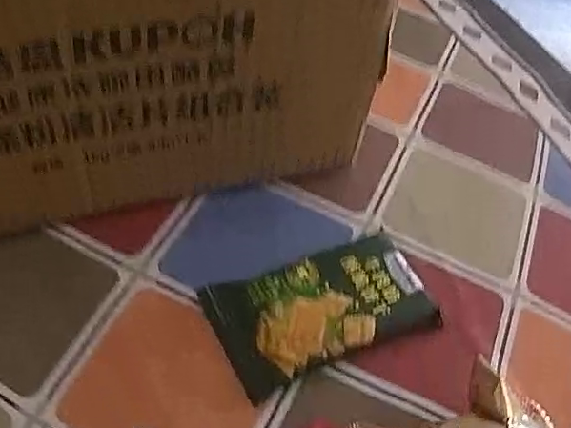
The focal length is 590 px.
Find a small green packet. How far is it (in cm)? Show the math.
Pixel: (287, 321)
Edge pixels: (223, 348), (410, 267)
Span in the image = sqrt((410 - 223)^2 + (348 - 267)^2) = 204 px
True span: about 8.3 cm
Depth = focal length * true span / span in the image = 590 * 8.3 / 204 = 24.0 cm
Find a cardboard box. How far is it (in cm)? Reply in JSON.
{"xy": [22, 24], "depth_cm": 15.8}
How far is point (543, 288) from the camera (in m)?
0.262
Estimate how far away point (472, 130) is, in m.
0.322
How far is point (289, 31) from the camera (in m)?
0.199
